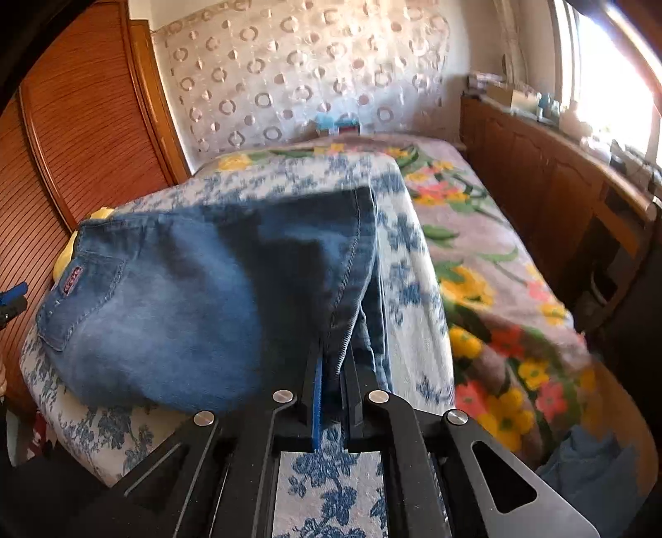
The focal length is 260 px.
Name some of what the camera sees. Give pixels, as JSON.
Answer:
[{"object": "jeans", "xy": [199, 306]}, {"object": "bed", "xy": [414, 290]}]

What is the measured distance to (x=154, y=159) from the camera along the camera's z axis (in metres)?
1.09

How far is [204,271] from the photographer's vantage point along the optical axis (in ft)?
0.72

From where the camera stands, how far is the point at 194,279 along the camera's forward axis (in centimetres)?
21.5

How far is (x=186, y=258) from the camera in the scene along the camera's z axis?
22.9 cm
